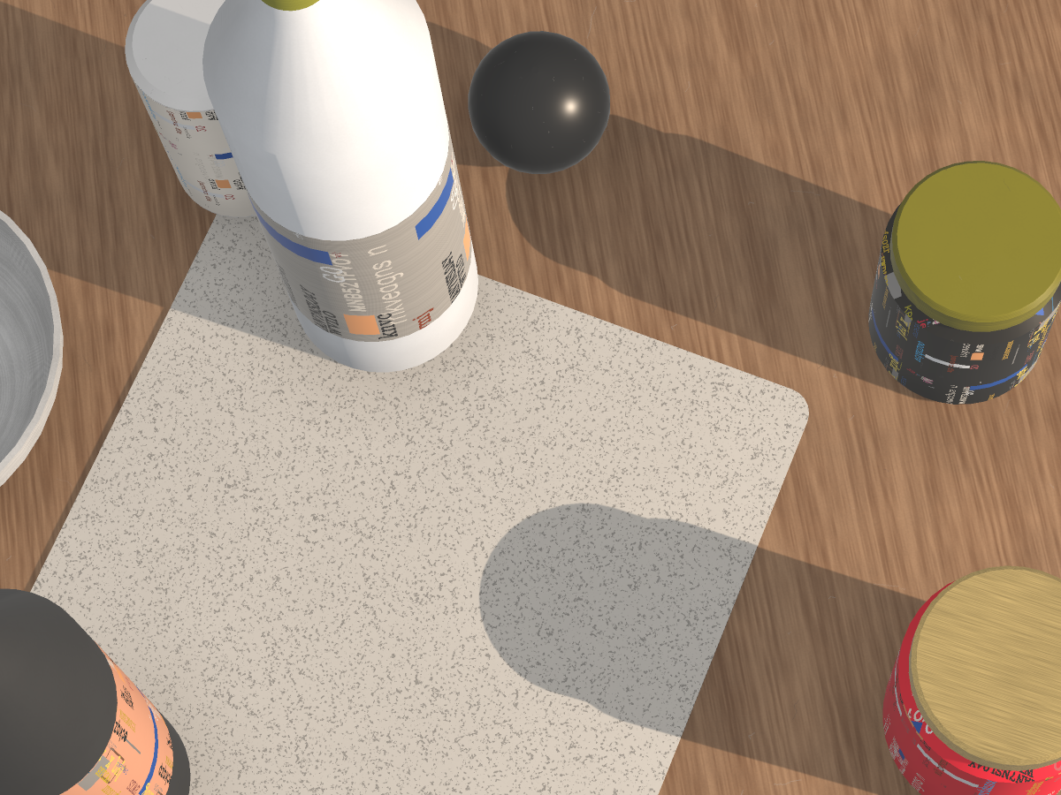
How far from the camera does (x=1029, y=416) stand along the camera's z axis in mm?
1122

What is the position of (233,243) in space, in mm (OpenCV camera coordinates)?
(-141, -73, 1172)

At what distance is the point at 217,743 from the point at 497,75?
0.327 meters

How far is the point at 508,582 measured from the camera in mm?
1108

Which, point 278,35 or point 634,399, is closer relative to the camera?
point 278,35

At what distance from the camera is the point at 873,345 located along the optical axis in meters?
1.138

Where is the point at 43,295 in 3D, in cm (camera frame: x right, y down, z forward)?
(-22.1, -4.6, 111.8)

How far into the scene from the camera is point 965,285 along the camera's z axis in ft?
3.398

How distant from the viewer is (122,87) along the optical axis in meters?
1.205

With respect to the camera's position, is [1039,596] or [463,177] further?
[463,177]

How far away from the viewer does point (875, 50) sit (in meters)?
1.188

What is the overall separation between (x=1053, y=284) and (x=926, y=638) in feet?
0.543

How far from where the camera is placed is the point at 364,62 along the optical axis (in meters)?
0.907

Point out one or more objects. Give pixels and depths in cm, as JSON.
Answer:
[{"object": "ball", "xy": [538, 102], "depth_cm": 111.9}]

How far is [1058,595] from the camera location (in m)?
0.982

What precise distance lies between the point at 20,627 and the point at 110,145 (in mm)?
374

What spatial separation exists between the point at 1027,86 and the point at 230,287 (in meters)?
0.392

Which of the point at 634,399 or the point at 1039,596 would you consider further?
the point at 634,399
